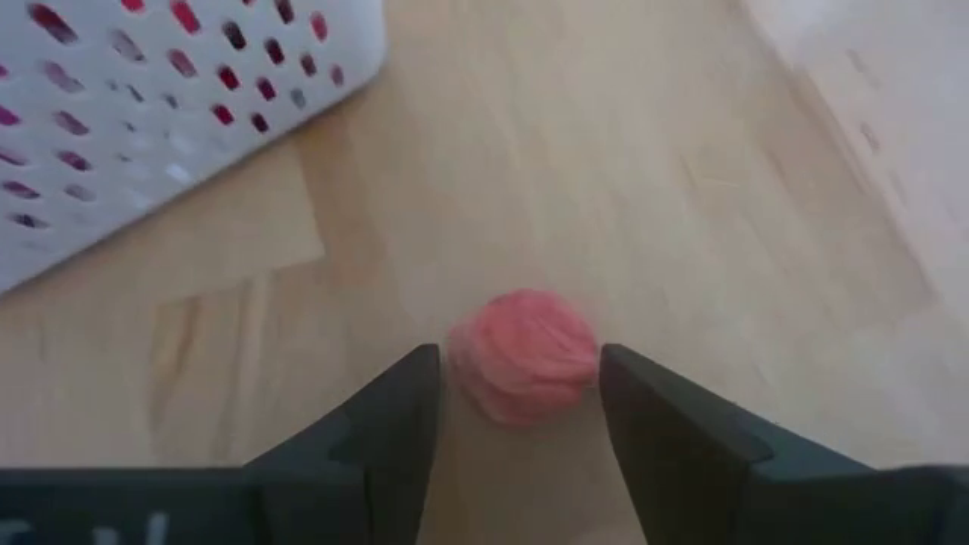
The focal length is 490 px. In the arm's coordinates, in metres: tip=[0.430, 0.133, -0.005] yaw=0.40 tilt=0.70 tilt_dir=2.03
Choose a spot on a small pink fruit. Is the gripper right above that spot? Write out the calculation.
Small pink fruit: at (521, 356)
Where the gripper would land: (528, 358)
Error right in the image ≈ -0.001 m
Error up in the image ≈ 0.000 m
Image right, in the arm's axes = (cos(yaw), sin(yaw)) = (cos(0.40), sin(0.40)) = (0.921, 0.389)
Image up, in the arm's axes = (-sin(yaw), cos(yaw)) = (-0.389, 0.921)
Move = error right * image right + error up * image up = -0.001 * (0.921, 0.389) + 0.000 * (-0.389, 0.921) = (-0.001, 0.000) m
New position = tip + move = (0.430, 0.133) + (-0.001, 0.000) = (0.429, 0.133) m
Length of the move = sqrt((-0.001)^2 + 0.000^2) = 0.001 m
Lined up (within 0.02 m)? 0.001 < 0.02, so yes
